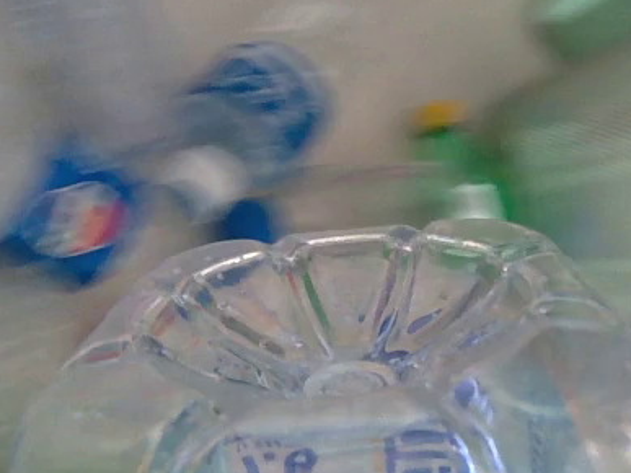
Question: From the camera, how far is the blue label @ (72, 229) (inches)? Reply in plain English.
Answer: Relative to the camera, the blue label @ (72, 229) sits at a depth of 9.5 in.

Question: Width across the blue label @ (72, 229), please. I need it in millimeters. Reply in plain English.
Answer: The blue label @ (72, 229) is roughly 38 mm across.

